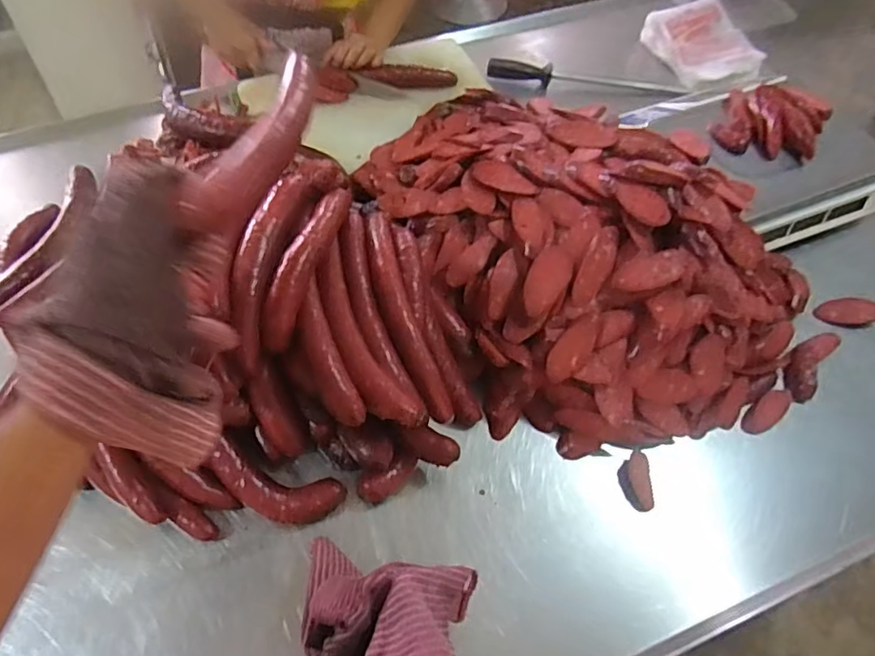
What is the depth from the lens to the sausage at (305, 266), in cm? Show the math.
Edge pixels: (338, 187), (265, 347)
Physical size parallel to the image plane: about 20.5 cm
Size in the image = sqrt((338 - 265)^2 + (347 - 187)^2) = 176 px
Focal length: about 590 px
Depth = focal length * physical size / size in the image = 590 * 20.5 / 176 = 68.7 cm
